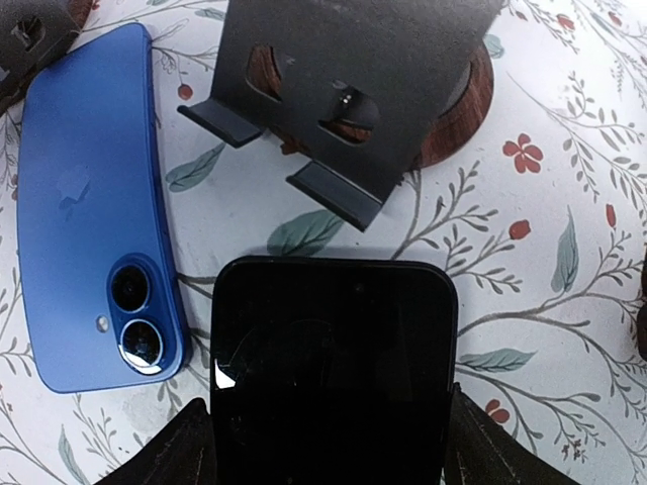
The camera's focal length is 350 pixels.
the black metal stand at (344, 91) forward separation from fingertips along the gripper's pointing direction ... 32 millimetres.
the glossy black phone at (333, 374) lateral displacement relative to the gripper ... 1 millimetre right.
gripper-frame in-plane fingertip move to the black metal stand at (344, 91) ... The gripper should go 4 millimetres right and 86 millimetres up.
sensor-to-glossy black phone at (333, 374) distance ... 92 millimetres.
